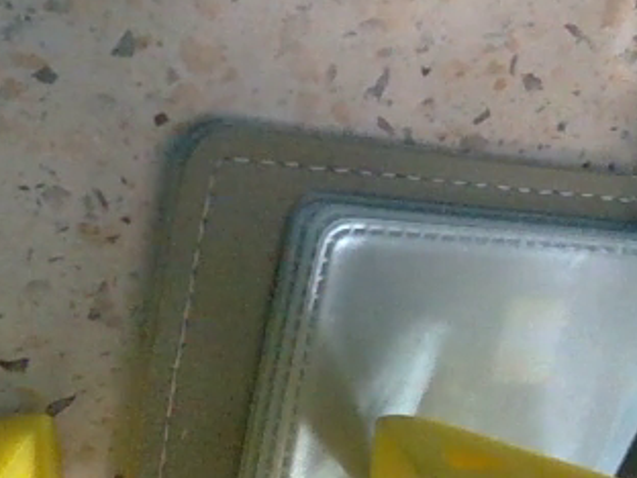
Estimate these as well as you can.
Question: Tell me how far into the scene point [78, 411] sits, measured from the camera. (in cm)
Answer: 9.1

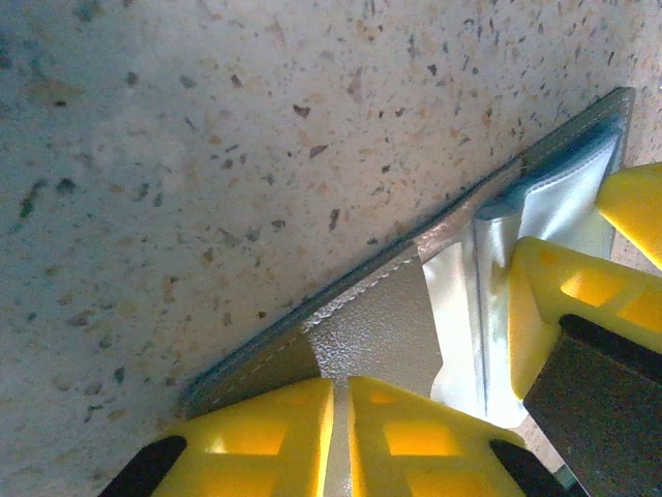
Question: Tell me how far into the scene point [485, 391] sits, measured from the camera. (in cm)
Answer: 14.3

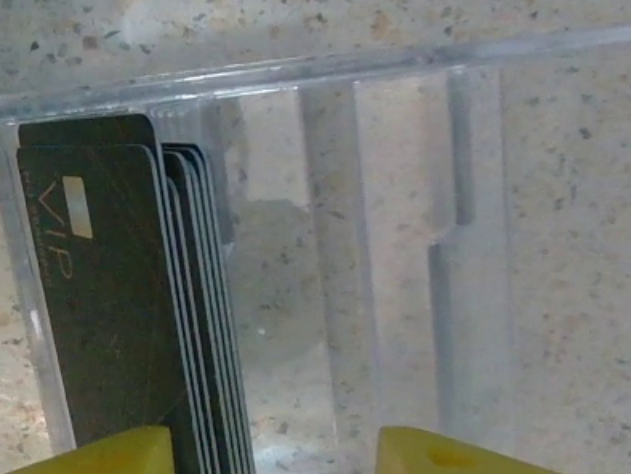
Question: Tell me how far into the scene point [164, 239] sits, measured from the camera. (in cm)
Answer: 8.7

